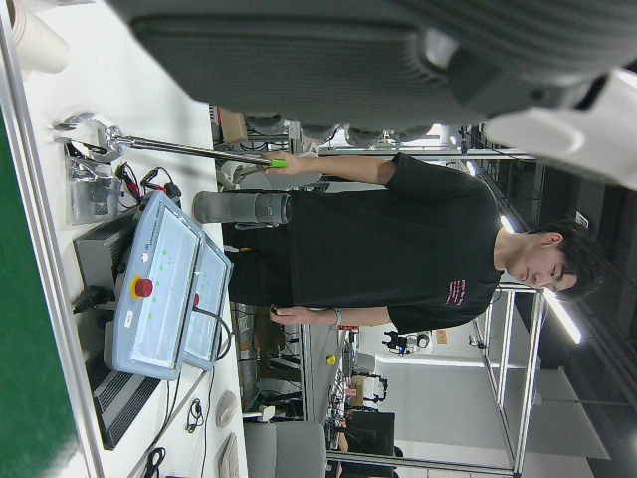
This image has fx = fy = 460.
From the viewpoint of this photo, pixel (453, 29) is three inches away.
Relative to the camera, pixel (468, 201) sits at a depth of forty-eight inches.
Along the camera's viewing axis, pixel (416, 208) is forty-nine inches out.
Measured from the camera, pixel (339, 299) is fifty-two inches away.
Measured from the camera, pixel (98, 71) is twenty-nine inches away.
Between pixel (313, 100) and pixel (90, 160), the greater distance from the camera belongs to pixel (90, 160).
